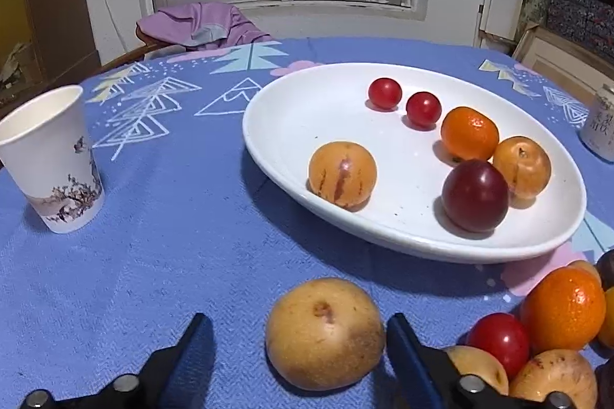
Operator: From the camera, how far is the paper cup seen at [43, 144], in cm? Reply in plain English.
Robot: The distance between the lens and the paper cup seen at [43, 144] is 13.5 cm.
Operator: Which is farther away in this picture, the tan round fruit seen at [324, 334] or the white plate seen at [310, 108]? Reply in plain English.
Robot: Of the tan round fruit seen at [324, 334] and the white plate seen at [310, 108], the more distant from the viewpoint is the white plate.
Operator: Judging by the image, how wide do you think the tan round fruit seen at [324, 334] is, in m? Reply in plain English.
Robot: The estimated width of the tan round fruit seen at [324, 334] is 0.043 m.
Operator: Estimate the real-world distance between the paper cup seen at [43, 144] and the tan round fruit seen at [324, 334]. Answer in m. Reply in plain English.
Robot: From the paper cup seen at [43, 144] to the tan round fruit seen at [324, 334] it is 0.177 m.
